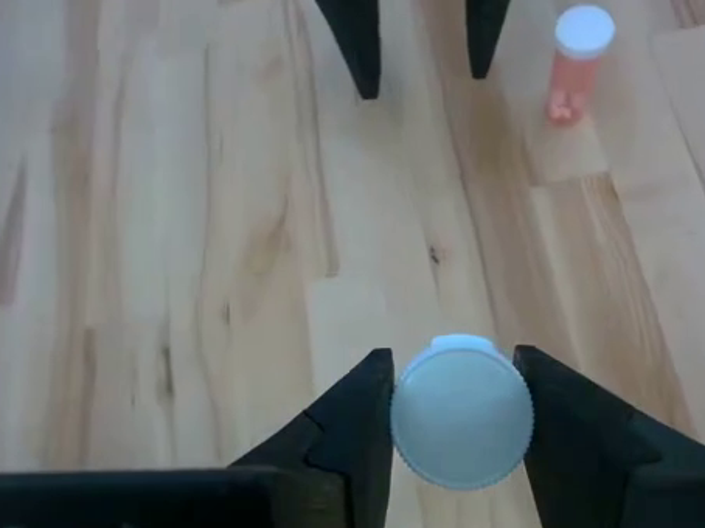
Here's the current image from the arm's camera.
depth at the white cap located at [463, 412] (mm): 91
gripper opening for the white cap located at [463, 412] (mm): 27
